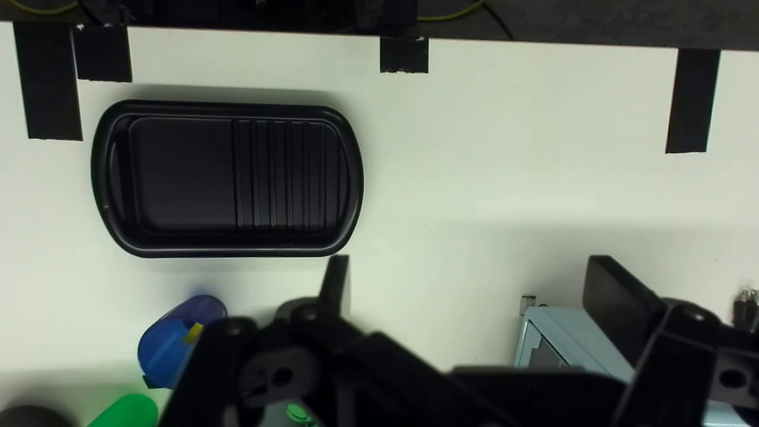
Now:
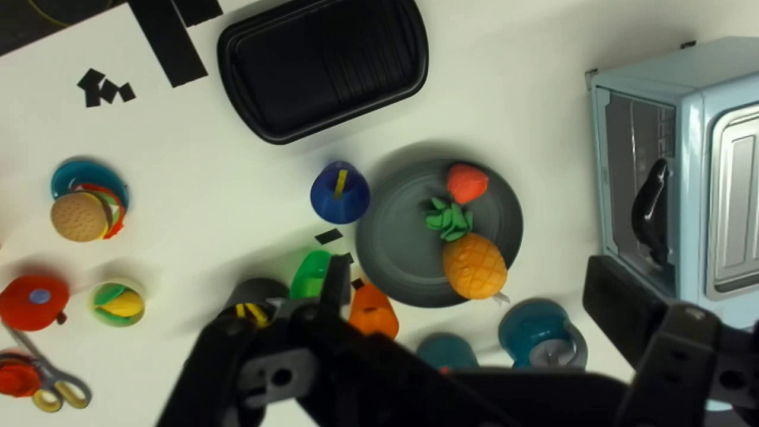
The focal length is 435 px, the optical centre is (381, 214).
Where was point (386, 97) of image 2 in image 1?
[292, 247]
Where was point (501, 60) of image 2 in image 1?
[438, 252]
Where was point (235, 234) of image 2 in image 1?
[35, 340]
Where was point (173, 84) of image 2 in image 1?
[31, 134]
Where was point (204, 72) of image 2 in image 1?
[78, 136]
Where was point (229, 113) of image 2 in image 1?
[90, 194]
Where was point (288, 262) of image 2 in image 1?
[94, 397]
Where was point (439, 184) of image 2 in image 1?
hidden
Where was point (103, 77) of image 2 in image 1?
out of view
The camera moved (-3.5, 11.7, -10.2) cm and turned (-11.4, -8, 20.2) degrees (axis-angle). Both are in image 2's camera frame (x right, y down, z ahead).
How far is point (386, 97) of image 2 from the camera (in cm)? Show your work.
In image 1: (292, 247)
Lens distortion: small
Without the rotation = (292, 247) rotated by (11.4, 8, -20.2) degrees = (354, 180)
Parallax in y = 180 - 97 = 83 px
Pixels from centre = 180 - 214 = -34 px
Depth = (focal length · move down - pixels from centre · move ahead) / parallax = (435 · 11.7 - (-34) · (-10.2)) / 83 = (5089.5 - 346.8) / 83 = 4742.7 / 83 = 57.1 cm
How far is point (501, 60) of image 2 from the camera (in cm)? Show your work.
In image 1: (438, 252)
Lens distortion: small
Without the rotation = (438, 252) rotated by (11.4, 8, -20.2) degrees = (496, 133)
Parallax in y = 133 - 60 = 73 px
Pixels from centre = 133 - 214 = -81 px
Depth = (focal length · move down - pixels from centre · move ahead) / parallax = (435 · 11.7 - (-81) · (-10.2)) / 73 = (5089.5 - 826.2) / 73 = 4263.3 / 73 = 58.4 cm
